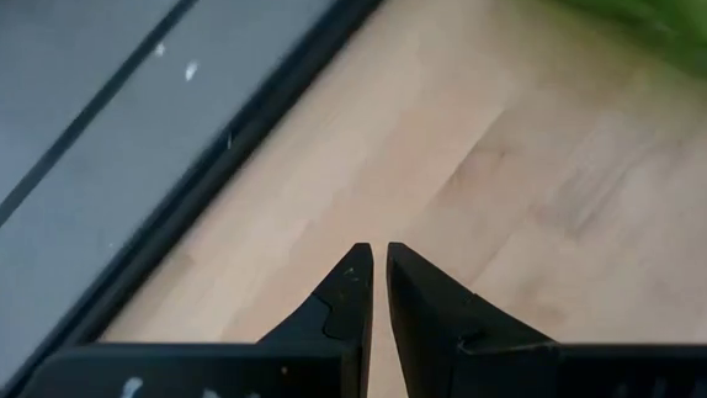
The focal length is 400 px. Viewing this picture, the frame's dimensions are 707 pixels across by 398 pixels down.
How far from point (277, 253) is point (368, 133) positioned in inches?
3.56

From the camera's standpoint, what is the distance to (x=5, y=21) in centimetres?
156.6

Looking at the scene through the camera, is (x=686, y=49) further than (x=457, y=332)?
Yes

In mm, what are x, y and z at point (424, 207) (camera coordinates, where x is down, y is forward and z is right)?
(5, 226, 40)

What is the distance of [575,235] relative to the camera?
0.683 feet

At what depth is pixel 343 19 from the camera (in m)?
0.26

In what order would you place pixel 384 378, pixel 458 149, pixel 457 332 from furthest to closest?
pixel 458 149 → pixel 384 378 → pixel 457 332

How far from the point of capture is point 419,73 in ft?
0.81

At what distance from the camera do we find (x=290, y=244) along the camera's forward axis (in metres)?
0.24

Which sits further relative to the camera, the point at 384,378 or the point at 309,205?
the point at 309,205

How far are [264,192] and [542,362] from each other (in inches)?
8.82

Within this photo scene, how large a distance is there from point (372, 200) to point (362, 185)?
0.01 meters

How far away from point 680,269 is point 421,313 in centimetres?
19.1

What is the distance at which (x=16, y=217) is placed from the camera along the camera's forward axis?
1.29 metres

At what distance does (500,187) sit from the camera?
0.726ft

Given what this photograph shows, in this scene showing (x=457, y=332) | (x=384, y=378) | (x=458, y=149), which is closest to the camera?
(x=457, y=332)

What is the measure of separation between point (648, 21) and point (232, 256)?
27.7 centimetres

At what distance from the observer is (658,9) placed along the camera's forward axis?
0.733 ft

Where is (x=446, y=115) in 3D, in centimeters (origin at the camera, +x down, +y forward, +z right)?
(-5.0, 23.8, 5.5)

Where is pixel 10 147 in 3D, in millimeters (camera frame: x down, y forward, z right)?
(-189, 1403, -1250)

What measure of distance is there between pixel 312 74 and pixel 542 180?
15.3cm

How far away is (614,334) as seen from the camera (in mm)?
194
